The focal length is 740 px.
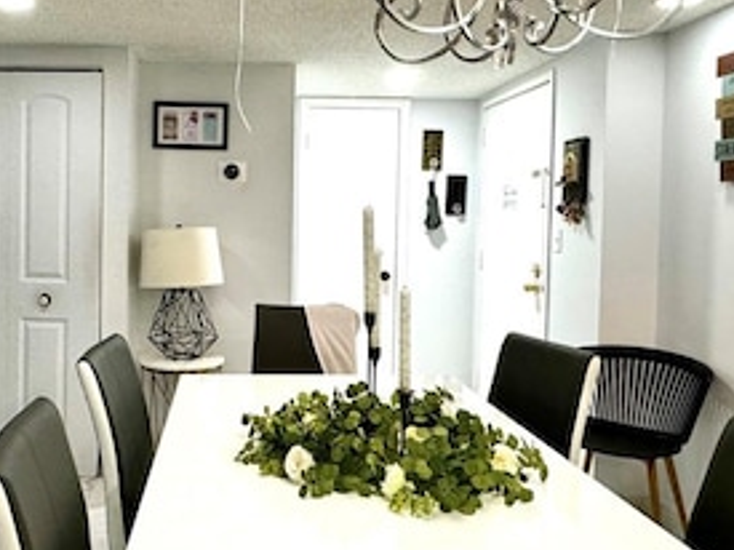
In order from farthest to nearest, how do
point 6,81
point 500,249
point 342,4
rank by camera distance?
point 500,249 → point 6,81 → point 342,4

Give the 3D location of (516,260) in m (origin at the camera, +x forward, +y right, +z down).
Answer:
(4.50, 0.83, -0.09)

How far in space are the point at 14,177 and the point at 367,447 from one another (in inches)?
104

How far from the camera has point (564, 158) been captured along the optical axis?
3.72 m

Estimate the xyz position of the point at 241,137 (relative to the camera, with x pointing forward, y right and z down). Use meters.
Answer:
(3.76, -0.66, -0.71)

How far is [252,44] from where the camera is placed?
11.0 ft

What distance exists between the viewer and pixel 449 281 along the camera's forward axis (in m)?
5.24

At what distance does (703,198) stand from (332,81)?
2.10m

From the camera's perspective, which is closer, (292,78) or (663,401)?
(663,401)

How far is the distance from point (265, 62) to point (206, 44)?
1.50ft

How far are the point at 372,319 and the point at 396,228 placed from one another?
11.7 feet

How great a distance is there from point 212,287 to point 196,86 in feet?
3.40

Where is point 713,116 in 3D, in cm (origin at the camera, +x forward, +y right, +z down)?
(307, 129, -61)

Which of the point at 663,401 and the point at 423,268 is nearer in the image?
the point at 663,401

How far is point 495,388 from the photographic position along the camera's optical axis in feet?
7.76

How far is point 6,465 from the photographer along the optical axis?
0.98 m

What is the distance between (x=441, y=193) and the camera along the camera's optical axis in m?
5.17

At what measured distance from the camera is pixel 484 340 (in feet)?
16.6

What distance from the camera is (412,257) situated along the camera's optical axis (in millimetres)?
5176

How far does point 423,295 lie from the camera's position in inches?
206

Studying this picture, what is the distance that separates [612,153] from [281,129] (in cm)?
155

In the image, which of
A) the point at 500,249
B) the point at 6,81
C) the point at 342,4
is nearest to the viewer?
the point at 342,4
